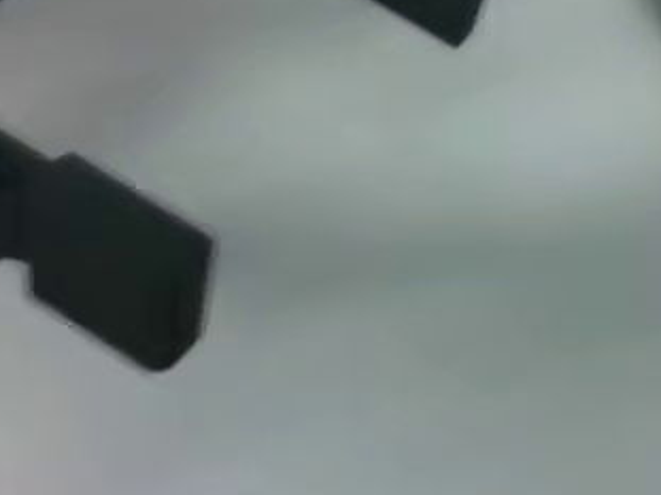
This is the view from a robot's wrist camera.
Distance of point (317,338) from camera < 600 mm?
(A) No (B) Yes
B
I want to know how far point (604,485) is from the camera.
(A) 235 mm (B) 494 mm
A
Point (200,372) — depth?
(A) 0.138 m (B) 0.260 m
B
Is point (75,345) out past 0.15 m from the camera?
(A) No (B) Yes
B
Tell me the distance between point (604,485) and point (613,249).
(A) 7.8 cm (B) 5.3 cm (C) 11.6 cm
B
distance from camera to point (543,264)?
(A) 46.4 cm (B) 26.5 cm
B
